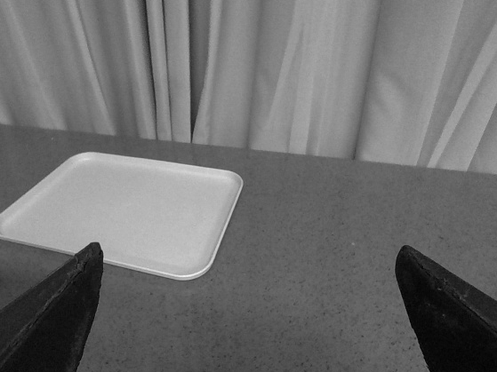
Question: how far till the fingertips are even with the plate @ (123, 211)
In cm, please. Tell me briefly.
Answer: I'd say 33.7 centimetres.

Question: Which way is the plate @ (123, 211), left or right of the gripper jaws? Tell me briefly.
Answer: Left, as far as I can tell.

